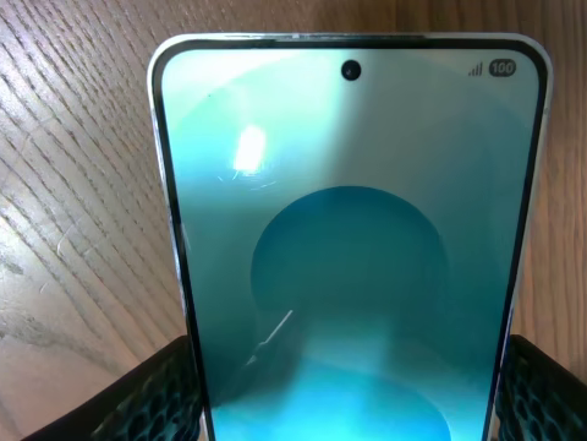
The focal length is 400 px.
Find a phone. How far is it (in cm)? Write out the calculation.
Location: (351, 142)
Endpoints: (173, 237), (522, 237)
Size in the image = 522 − 173 = 349 px
Physical size ≈ 7.0 cm
Distance from the camera = focal length × physical size / size in the image = 400 × 7.0 / 349 = 8.0 cm
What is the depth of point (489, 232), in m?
0.079
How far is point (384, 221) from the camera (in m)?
0.078
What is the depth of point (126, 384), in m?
0.068
